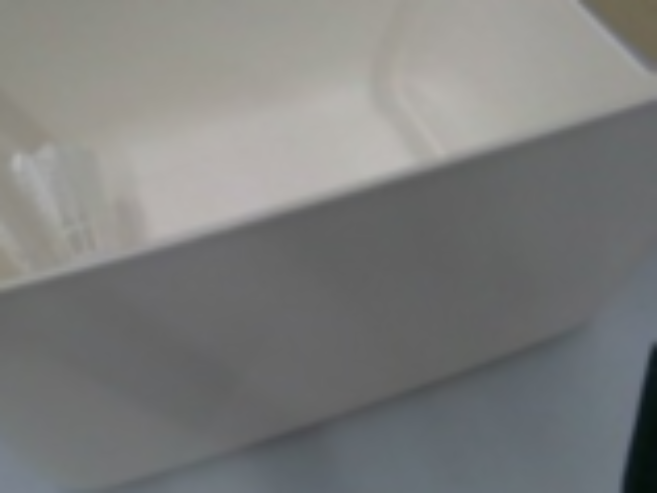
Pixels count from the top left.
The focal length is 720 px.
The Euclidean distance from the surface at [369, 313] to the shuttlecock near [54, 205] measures sixteen centimetres.
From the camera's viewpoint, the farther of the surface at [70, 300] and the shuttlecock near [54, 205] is the shuttlecock near [54, 205].
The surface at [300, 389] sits twenty-three centimetres from the camera.
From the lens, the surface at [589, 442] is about twenty-eight centimetres away.
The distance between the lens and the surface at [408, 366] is twenty-five centimetres.
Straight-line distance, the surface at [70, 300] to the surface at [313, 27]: twenty-five centimetres.
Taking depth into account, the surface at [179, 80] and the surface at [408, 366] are eighteen centimetres apart.
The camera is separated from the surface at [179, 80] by thirty-four centimetres.
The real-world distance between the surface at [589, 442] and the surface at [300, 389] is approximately twelve centimetres.
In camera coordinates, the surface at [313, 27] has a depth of thirty-six centimetres.
